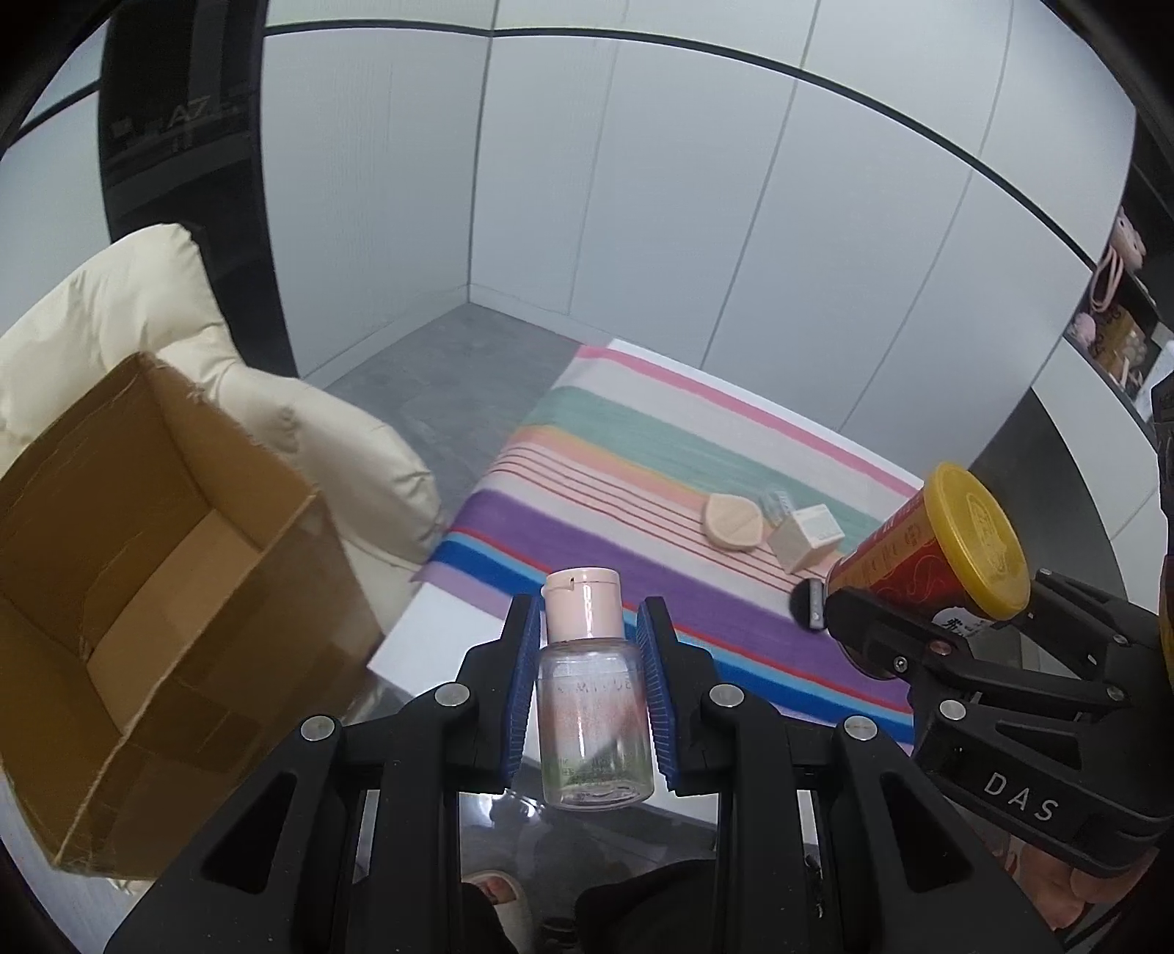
To grab the cardboard box located at (x=242, y=624), should the gripper move toward the right or left side of the image?
left
Assuming grippers parked at each side edge of the image and the closer one picks things up, will the left gripper pick up the cardboard box located at (x=242, y=624)?
yes
